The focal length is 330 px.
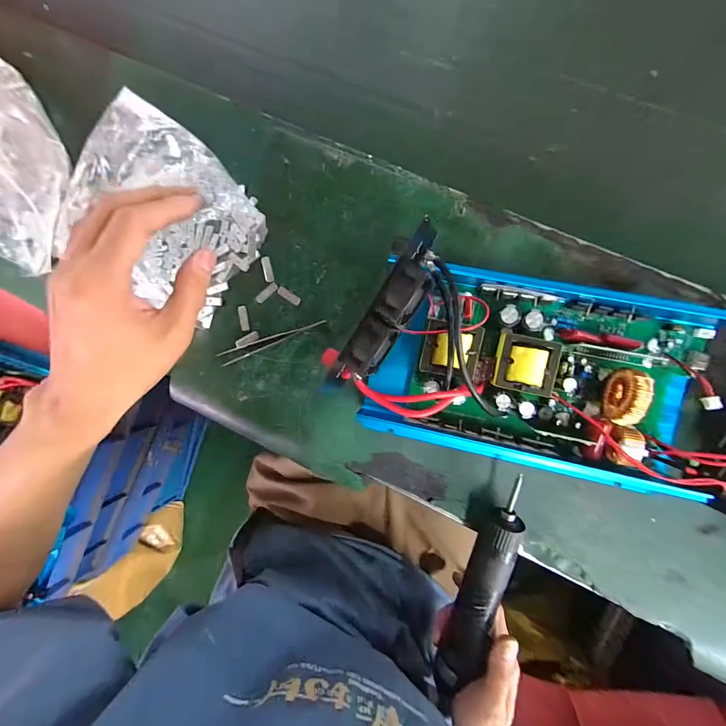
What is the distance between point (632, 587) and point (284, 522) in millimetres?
368

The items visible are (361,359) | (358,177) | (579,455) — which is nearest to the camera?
(361,359)

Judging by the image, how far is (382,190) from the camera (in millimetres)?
315

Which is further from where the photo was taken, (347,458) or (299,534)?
(299,534)

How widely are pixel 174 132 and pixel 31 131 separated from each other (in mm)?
135

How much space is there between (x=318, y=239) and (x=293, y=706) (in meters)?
0.373

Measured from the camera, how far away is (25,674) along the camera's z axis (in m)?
0.183

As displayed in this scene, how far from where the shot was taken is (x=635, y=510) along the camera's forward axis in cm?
29.0

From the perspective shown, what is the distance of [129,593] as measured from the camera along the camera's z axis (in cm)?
94.4

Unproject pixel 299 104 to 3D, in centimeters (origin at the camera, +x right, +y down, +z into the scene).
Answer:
(-9.3, -37.7, 47.9)

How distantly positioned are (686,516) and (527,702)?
103.4 centimetres

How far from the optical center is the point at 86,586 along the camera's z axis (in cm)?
79.3

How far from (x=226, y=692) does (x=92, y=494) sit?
548 mm

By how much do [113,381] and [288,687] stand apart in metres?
0.251

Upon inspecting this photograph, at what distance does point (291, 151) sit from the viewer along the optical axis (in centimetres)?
32.9

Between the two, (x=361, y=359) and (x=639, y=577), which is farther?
(x=639, y=577)

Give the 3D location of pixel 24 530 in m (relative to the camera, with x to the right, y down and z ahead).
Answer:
(-0.247, 0.122, 0.240)

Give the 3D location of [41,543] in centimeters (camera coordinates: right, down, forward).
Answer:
(-25.1, 14.1, 25.7)

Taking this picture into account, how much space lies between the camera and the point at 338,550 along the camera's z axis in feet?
1.334

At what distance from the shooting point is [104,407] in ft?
0.709

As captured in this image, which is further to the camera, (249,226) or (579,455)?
(249,226)

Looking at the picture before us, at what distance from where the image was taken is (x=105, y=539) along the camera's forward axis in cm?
75.4

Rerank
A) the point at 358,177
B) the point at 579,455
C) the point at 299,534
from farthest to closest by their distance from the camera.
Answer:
the point at 299,534
the point at 358,177
the point at 579,455
